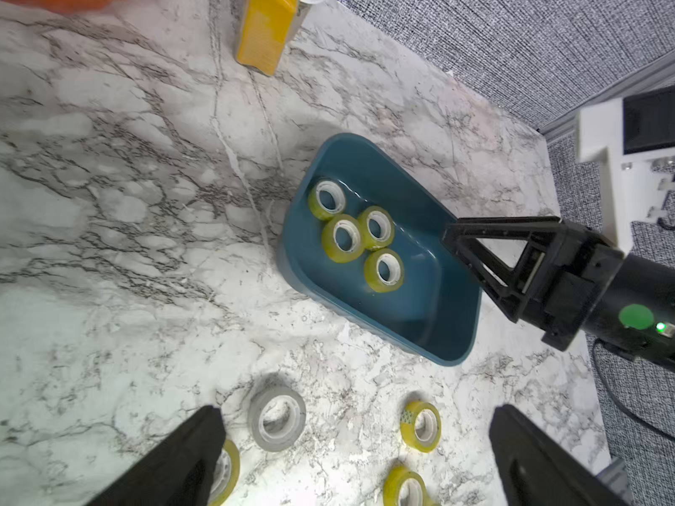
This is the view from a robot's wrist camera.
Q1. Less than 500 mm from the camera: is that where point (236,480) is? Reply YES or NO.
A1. YES

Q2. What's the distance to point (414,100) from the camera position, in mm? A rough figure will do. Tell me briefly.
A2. Roughly 449 mm from the viewpoint.

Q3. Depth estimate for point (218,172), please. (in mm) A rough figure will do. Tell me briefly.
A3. About 273 mm from the camera.

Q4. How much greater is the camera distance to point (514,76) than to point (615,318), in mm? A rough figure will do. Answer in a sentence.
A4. That's about 411 mm.

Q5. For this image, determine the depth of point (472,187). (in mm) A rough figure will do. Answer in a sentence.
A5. I'd say 480 mm.

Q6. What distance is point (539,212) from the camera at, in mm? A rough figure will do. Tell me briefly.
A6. Close to 591 mm.

